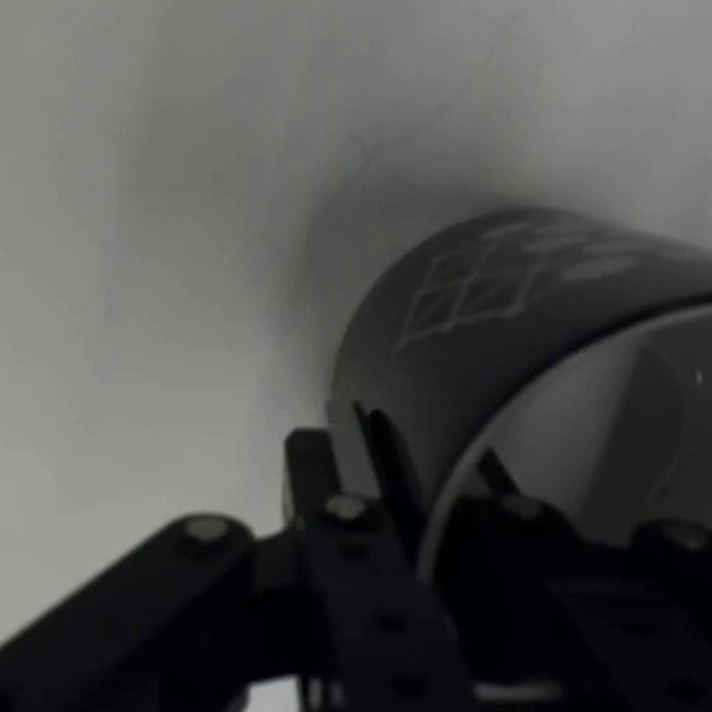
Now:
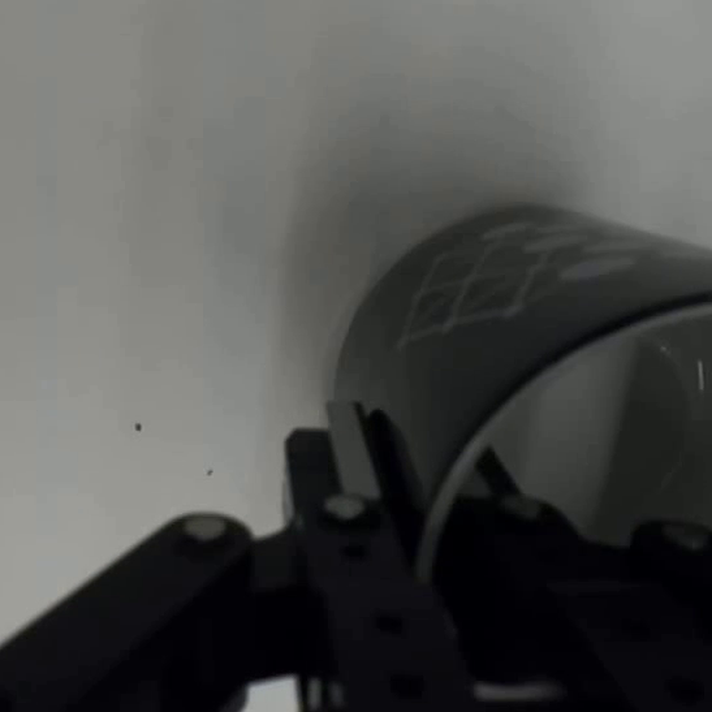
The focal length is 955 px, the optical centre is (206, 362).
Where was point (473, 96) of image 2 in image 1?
[87, 108]
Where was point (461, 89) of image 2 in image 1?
[76, 99]
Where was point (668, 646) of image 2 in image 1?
on the gripper
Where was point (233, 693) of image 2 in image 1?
on the gripper
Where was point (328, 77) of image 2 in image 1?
out of view
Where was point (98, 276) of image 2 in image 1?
out of view
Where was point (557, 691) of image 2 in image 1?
on the gripper
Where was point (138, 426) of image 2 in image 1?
out of view
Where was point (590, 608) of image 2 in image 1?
on the gripper
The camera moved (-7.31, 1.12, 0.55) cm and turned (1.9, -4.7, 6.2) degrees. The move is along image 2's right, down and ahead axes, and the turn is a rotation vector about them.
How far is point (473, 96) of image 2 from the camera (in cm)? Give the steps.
Same point in image 1: (87, 108)
Lens distortion: small
Without the rotation = (87, 108) rotated by (-1.9, 4.7, -6.2) degrees = (142, 153)
Disparity in x = 142 - 473 = -331 px
Pixels from centre = 142 - 206 = -64 px
Depth = (focal length * move right - pixels from centre * move ahead) / disparity = (955 * (-7.31) - (-64) * 0.55) / (-331) = (-6981.05 - (-35.2)) / (-331) = -6945.85 / (-331) = 21.0 cm
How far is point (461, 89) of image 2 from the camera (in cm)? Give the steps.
Same point in image 1: (76, 99)
Lens distortion: small
Without the rotation = (76, 99) rotated by (-1.9, 4.7, -6.2) degrees = (130, 146)
Disparity in x = 130 - 461 = -331 px
Pixels from centre = 130 - 206 = -76 px
Depth = (focal length * move right - pixels from centre * move ahead) / disparity = (955 * (-7.31) - (-76) * 0.55) / (-331) = (-6981.05 - (-41.8)) / (-331) = -6939.25 / (-331) = 21.0 cm
